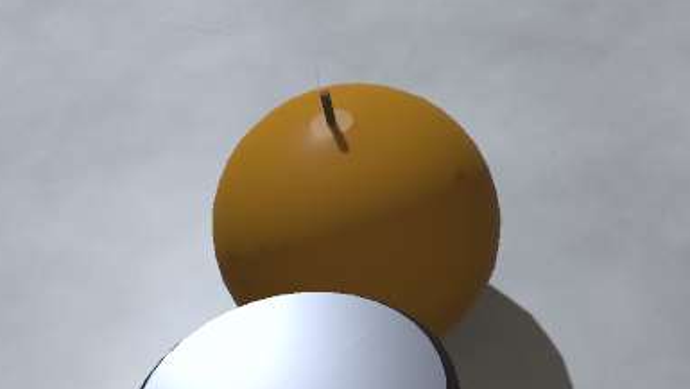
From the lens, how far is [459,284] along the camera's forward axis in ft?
1.58

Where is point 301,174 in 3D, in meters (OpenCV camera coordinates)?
(-0.011, -0.005, 0.473)

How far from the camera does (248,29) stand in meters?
0.65

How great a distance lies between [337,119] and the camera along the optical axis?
483 mm

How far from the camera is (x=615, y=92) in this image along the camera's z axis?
1.923 ft

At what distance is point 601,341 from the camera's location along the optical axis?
0.51 metres

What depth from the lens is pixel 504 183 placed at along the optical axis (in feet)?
1.85

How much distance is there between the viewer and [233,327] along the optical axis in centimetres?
33.4

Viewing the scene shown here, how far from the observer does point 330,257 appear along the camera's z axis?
18.43 inches

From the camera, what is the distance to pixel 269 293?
0.48 m
